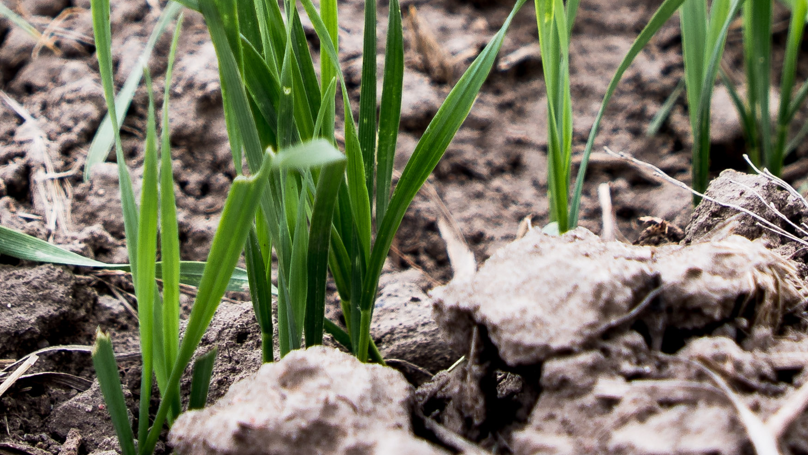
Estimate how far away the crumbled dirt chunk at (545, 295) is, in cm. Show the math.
Opposite edges: (462, 349), (626, 245)
Actual span ~ 3.9 cm
Span in pixels = sqrt((626 - 462)**2 + (349 - 245)**2) = 194 px
Focal length ~ 3400 px
Distance = focal length * actual span / span in pixels = 3400 * 3.9 / 194 = 68.4 cm
